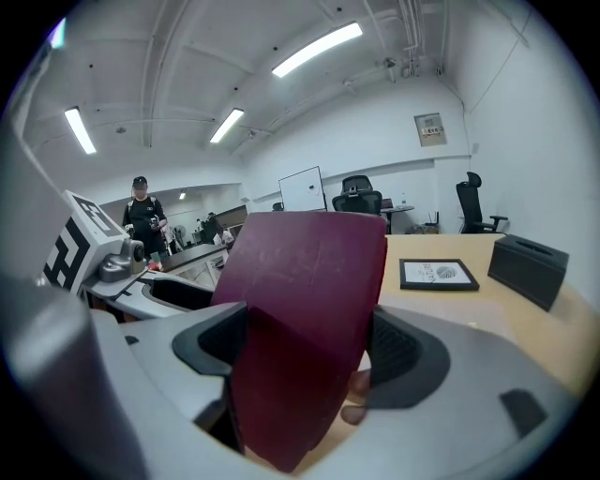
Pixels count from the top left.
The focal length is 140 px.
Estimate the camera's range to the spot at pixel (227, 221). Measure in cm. 597.6
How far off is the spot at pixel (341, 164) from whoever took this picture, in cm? 254.8
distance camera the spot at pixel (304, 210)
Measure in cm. 320.4
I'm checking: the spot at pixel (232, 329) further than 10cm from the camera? No.
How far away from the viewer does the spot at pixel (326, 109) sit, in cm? 229.5
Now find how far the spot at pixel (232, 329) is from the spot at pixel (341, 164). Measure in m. 2.980
